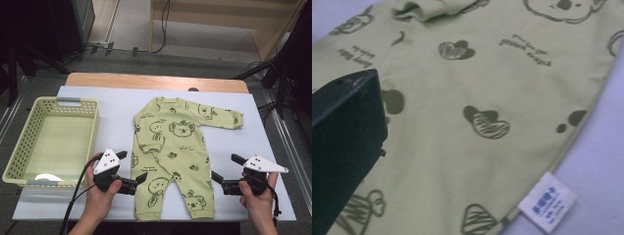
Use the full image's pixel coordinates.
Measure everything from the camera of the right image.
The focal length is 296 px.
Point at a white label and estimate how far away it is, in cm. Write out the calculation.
Position in the image: (548, 201)
Edge pixels: (532, 221), (564, 185)
Span in the image = sqrt((564 - 532)^2 + (221 - 185)^2) = 48 px
True span: about 2.6 cm
Depth = focal length * true span / span in the image = 296 * 2.6 / 48 = 16.0 cm
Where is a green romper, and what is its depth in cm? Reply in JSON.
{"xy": [494, 57], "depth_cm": 23.7}
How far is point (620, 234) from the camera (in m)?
0.144
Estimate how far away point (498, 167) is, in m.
0.170
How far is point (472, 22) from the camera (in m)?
0.273
